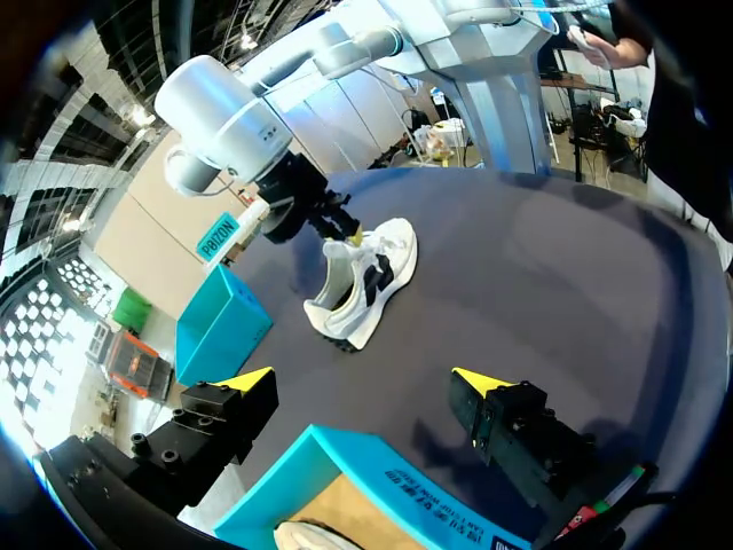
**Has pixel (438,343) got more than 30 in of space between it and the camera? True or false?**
false

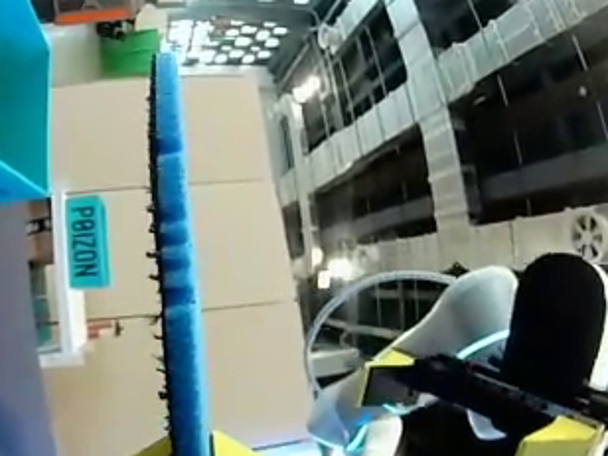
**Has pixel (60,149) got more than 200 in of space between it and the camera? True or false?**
false

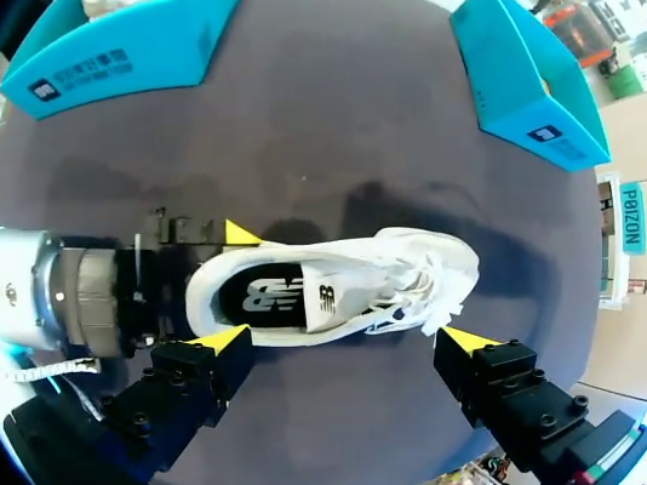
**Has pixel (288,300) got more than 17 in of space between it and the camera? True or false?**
false

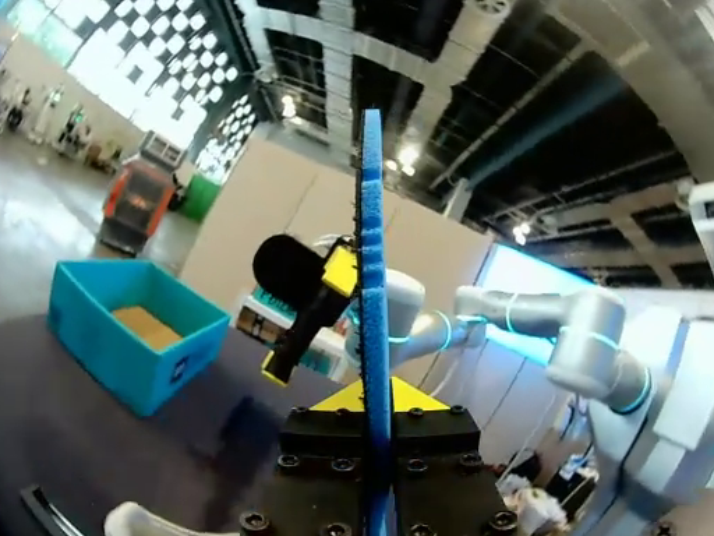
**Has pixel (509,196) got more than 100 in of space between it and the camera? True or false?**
true

